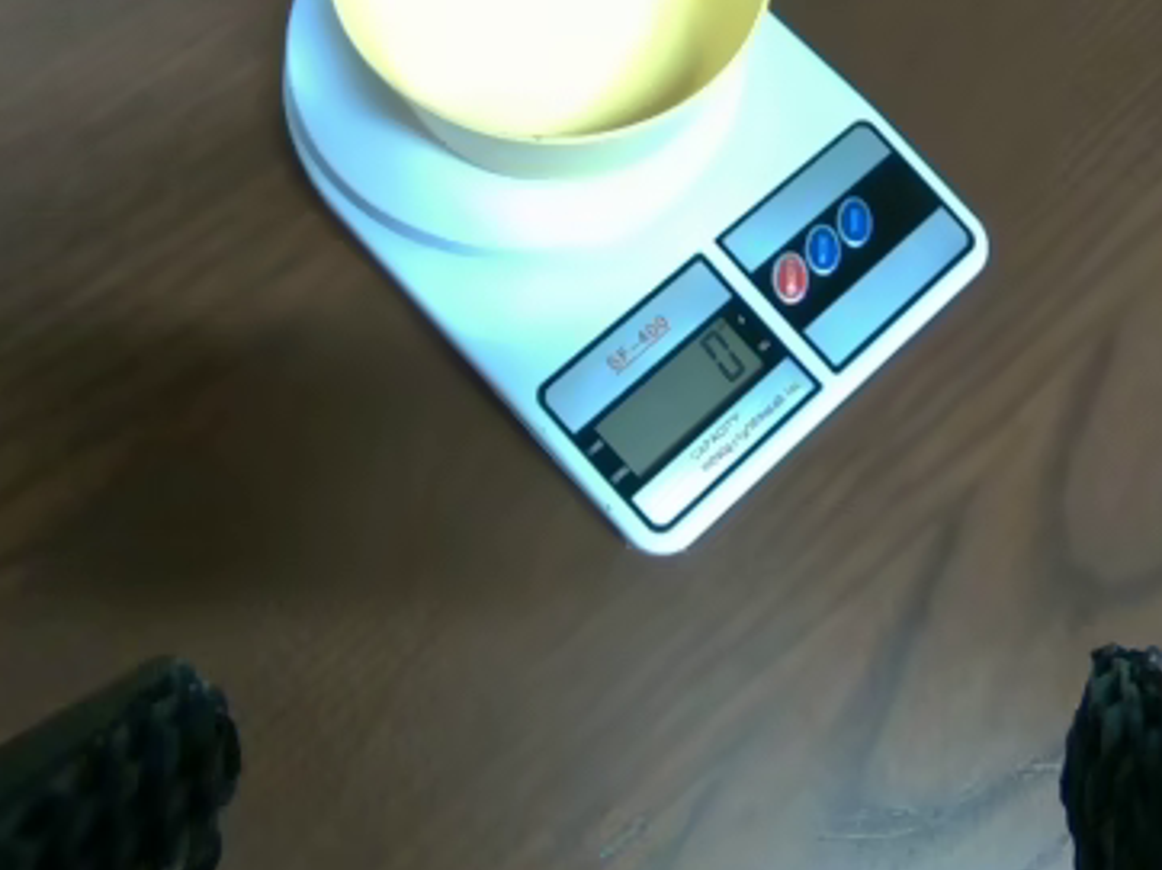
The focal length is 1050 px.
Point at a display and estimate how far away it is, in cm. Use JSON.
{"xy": [711, 367], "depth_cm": 31.4}
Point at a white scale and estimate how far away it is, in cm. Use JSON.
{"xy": [675, 296], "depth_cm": 31.7}
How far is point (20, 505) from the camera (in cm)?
30.4
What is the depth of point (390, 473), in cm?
31.6
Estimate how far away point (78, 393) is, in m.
0.316
